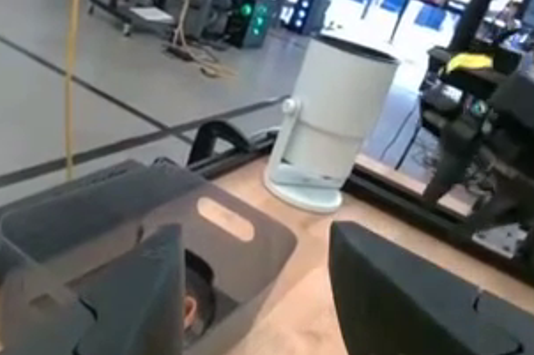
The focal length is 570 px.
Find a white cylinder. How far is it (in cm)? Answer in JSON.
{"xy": [347, 73], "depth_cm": 61.6}
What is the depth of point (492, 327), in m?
0.064
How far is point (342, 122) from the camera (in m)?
0.639
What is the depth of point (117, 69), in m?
3.744
